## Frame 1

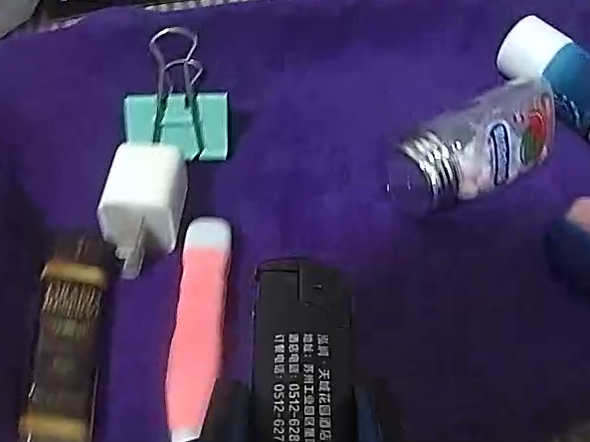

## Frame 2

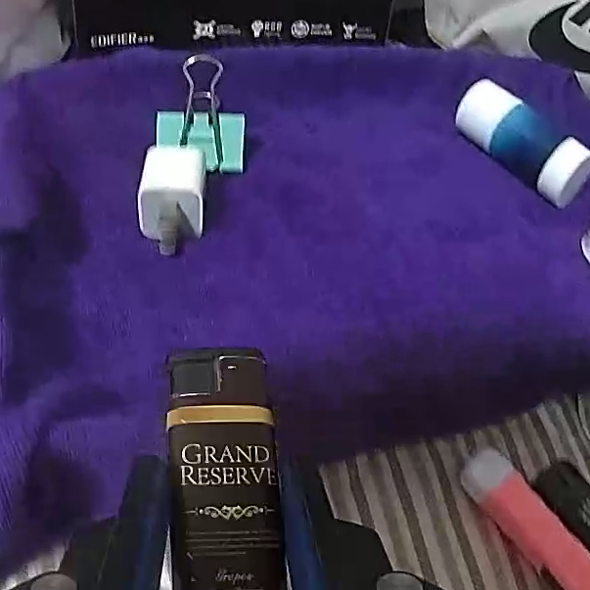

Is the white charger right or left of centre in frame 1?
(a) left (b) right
a
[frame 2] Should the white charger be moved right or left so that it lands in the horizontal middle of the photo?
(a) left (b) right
b
